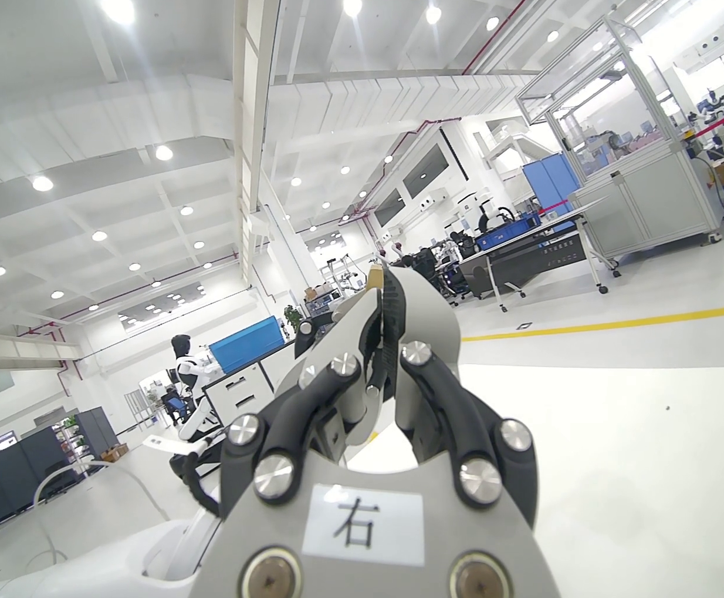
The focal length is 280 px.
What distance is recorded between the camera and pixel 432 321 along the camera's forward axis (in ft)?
0.40

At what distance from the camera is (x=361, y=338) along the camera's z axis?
11.9 centimetres

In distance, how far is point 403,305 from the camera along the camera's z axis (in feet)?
0.41

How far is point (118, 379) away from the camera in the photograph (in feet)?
19.97

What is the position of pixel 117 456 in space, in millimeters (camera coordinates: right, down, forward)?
(-4774, 3090, 5235)

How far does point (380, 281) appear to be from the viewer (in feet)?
0.49

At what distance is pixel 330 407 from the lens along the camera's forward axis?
0.10m

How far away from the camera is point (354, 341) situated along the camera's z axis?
0.12 m

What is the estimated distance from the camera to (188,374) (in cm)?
248.0

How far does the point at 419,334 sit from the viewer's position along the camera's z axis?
11.9 cm

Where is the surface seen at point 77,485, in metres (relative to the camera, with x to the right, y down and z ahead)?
(-4.944, 3.262, 4.472)

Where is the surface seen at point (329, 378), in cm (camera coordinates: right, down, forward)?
(-1.1, 2.7, 10.0)
